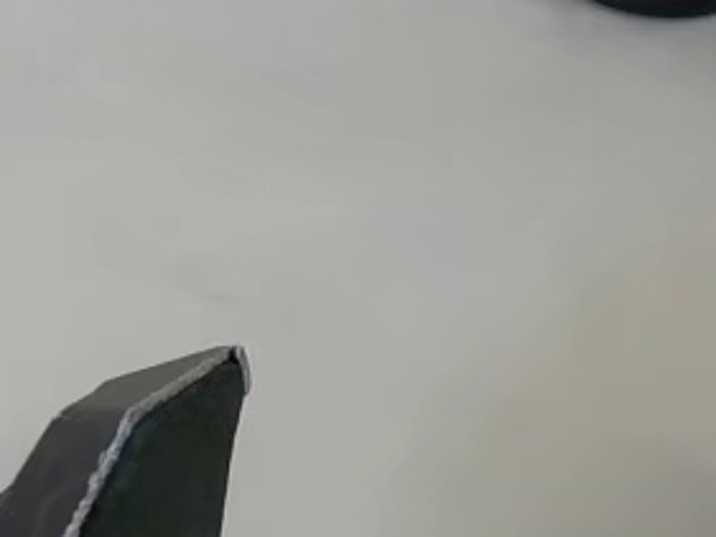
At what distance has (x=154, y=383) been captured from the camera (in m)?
0.09

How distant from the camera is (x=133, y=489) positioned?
74 millimetres

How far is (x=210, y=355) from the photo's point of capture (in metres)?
0.10

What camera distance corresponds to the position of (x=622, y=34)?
21.6 centimetres

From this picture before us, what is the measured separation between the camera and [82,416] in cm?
7.8

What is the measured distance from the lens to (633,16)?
22.1cm

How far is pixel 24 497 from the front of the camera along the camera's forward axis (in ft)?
0.23

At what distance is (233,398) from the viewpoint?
0.321 ft
